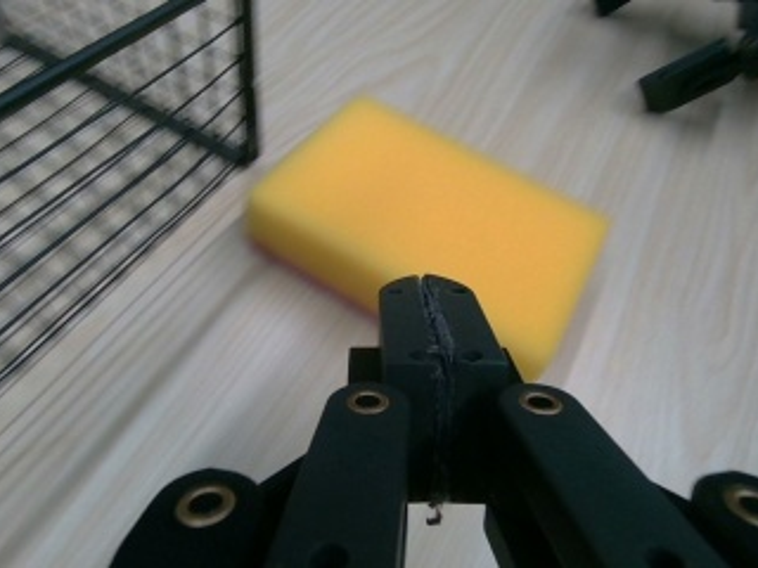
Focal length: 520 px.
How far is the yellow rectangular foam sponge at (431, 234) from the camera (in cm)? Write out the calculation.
True size ~ 10.6 cm
Edge pixels: (283, 161), (574, 306)
Size in the image = sqrt((574 - 283)**2 + (306 - 161)**2) = 325 px
Depth = focal length * true size / size in the image = 520 * 10.6 / 325 = 17.0 cm
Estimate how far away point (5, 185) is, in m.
0.19
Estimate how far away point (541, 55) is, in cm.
29.0
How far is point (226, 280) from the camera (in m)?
0.18
